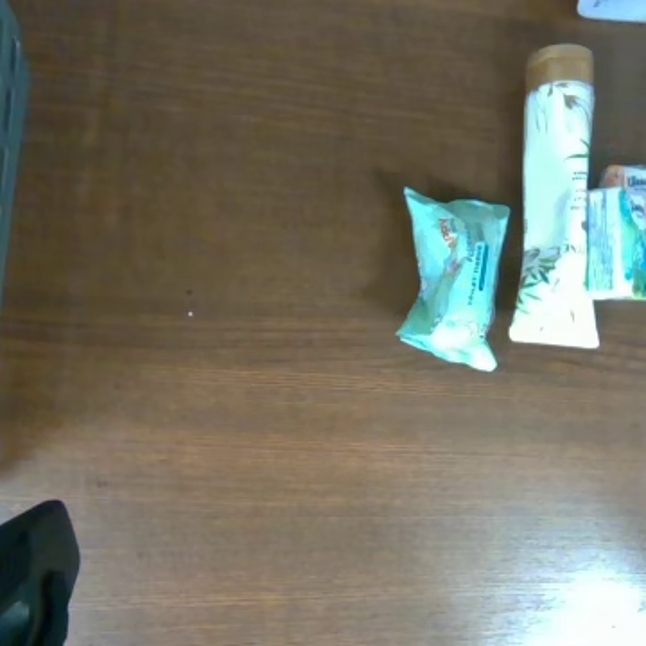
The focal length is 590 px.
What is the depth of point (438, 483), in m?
0.430
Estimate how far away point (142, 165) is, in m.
0.408
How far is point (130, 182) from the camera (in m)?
0.406
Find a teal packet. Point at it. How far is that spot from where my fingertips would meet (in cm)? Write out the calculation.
Where the fingertips would meet: at (362, 529), depth ≈ 9.5 cm
Teal packet: at (460, 226), depth ≈ 38.9 cm
Forward = object depth − fingertip depth = 38.9 − 9.5 = 29.4 cm
Right of the fingertips ≈ 6.2 cm
Down from the fingertips ≈ -9.8 cm
Distance = √(forward² + right² + down²) = √(29.4² + 6.2² + (-9.8)²) = 31.6 cm
